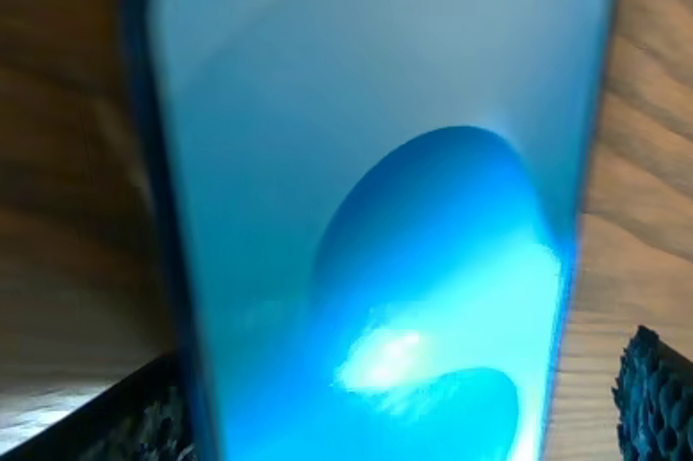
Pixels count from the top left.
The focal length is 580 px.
In the wrist view, the vertical jog that puts the tool tip in line with the phone is 0.05m up.
